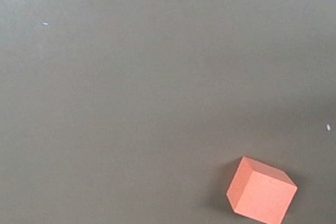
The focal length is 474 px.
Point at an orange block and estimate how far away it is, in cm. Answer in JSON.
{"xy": [262, 192], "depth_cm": 59.1}
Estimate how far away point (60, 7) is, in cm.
60.4
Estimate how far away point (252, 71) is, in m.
0.62
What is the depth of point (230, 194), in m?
0.64
